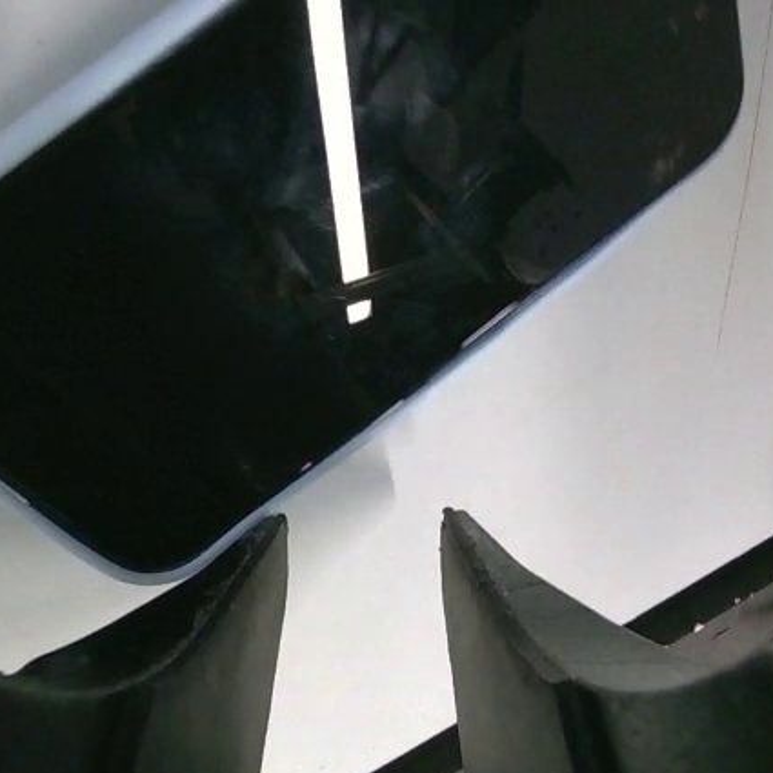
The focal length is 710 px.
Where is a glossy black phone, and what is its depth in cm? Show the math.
Location: (251, 273)
Endpoints: (186, 40), (439, 373)
Span in the image = sqrt((439 - 186)^2 + (373 - 40)^2) = 418 px
Real span: about 7.3 cm
Distance from the camera = focal length * real span / span in the image = 710 * 7.3 / 418 = 12.4 cm
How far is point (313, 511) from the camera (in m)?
0.157
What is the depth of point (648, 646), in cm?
7.7
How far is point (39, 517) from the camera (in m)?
0.120
